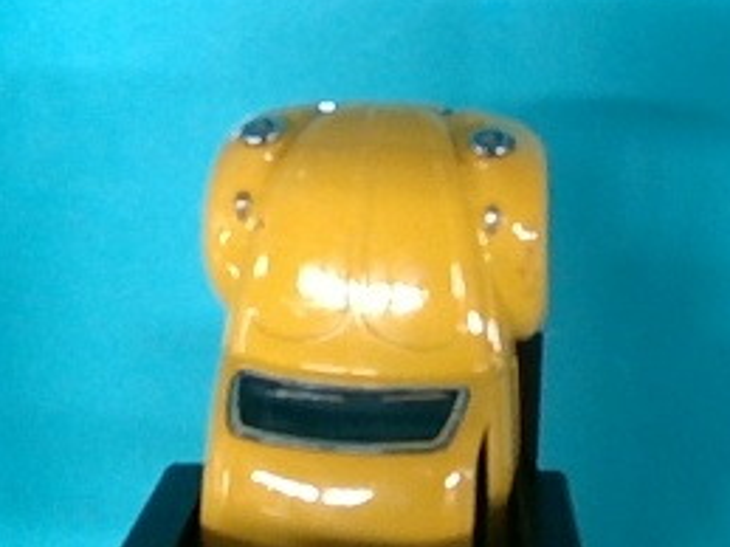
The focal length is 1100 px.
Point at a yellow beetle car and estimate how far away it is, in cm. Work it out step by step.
Location: (376, 235)
Edges: (207, 457), (517, 461)
Size in the image = sqrt((517 - 207)^2 + (461 - 457)^2) = 310 px
Actual size ≈ 4.1 cm
Depth = focal length * actual size / size in the image = 1100 * 4.1 / 310 = 14.5 cm
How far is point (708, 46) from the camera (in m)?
0.235
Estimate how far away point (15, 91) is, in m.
0.247
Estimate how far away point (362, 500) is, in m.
0.133
